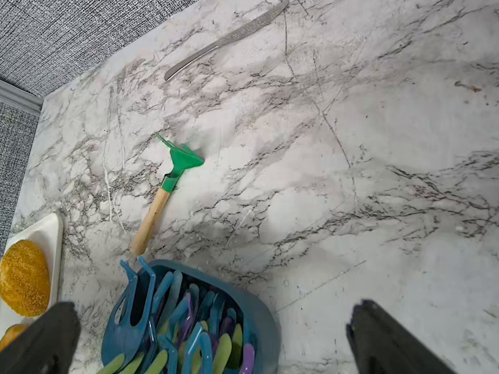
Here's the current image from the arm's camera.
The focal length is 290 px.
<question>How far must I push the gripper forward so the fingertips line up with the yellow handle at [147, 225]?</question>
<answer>9.9 inches</answer>
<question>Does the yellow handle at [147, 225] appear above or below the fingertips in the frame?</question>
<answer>above</answer>
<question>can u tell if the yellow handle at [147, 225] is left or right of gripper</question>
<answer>left</answer>
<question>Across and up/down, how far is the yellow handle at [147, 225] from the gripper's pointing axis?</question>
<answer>left 3.6 inches / down 6.6 inches</answer>
